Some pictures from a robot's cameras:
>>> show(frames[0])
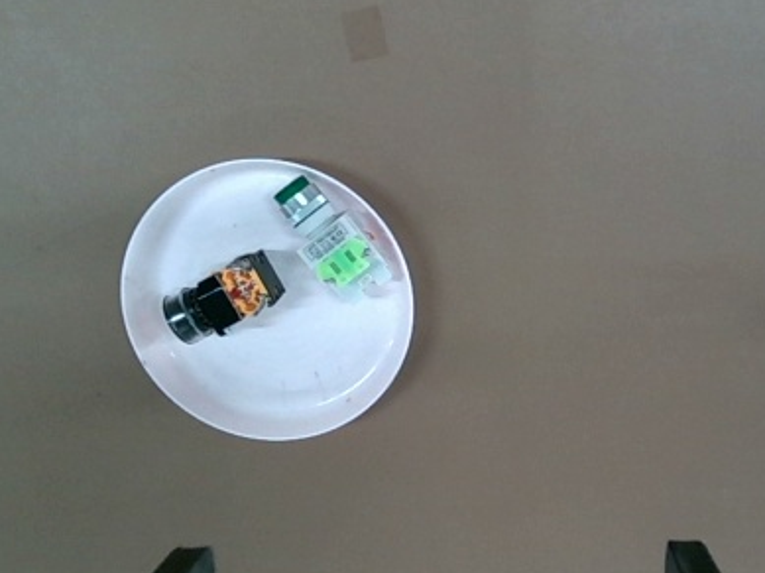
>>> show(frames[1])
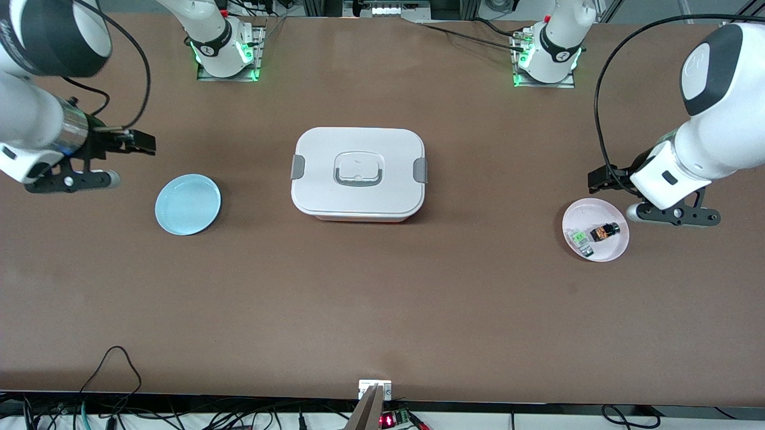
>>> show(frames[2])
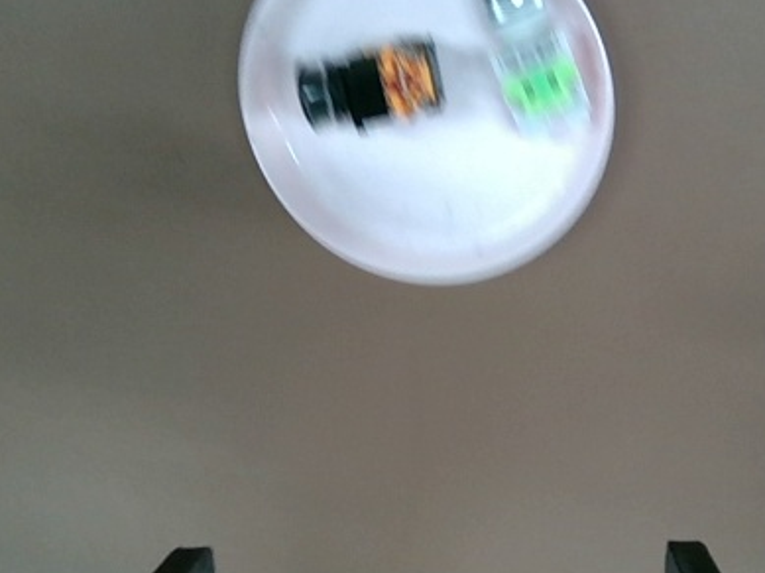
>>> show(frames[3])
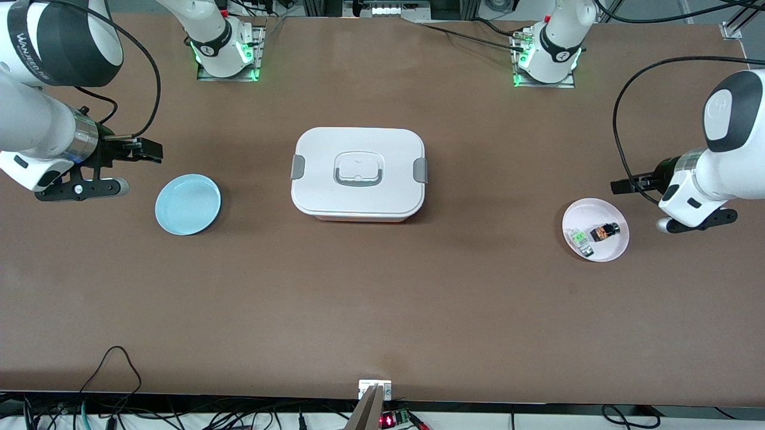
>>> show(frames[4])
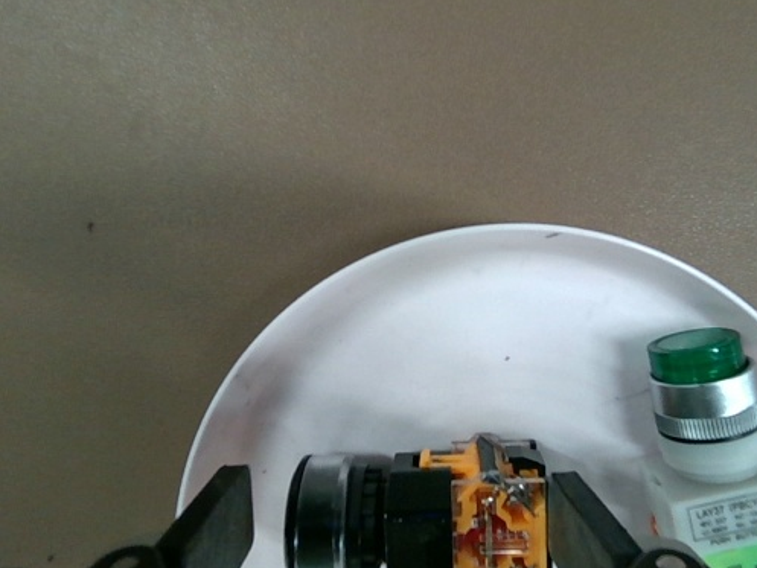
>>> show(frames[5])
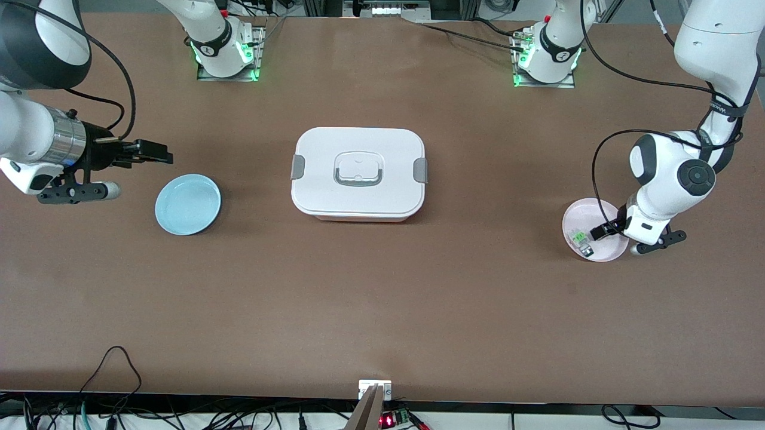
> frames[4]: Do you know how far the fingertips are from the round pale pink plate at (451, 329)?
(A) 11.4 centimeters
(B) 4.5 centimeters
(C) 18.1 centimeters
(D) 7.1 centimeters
(B)
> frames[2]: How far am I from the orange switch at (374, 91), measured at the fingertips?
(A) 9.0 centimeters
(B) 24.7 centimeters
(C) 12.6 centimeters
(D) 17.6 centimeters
(B)
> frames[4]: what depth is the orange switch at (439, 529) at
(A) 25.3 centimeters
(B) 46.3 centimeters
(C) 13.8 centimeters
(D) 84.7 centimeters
(C)
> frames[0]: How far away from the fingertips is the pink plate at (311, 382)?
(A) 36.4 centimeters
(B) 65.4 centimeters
(A)
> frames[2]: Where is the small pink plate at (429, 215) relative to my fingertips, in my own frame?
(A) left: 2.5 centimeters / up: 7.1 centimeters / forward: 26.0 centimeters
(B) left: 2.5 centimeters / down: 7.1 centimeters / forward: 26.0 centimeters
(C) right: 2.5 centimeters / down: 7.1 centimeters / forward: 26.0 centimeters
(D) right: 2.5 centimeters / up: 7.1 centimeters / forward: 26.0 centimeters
(A)
